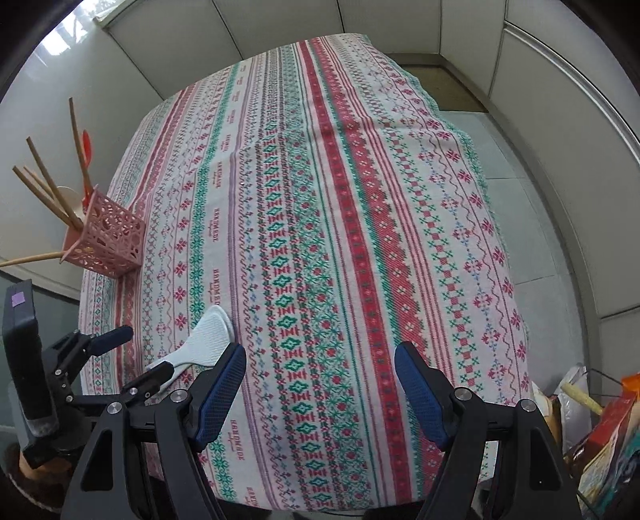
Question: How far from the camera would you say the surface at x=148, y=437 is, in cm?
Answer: 6.1 cm, roughly.

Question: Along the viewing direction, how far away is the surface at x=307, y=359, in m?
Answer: That's 0.191 m.

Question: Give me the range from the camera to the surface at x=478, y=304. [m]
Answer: About 0.173 m.

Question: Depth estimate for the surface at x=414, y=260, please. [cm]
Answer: That's 19.4 cm.

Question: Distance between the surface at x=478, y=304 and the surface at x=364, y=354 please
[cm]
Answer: It comes to 10.4 cm.

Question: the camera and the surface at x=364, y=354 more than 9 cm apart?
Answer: yes

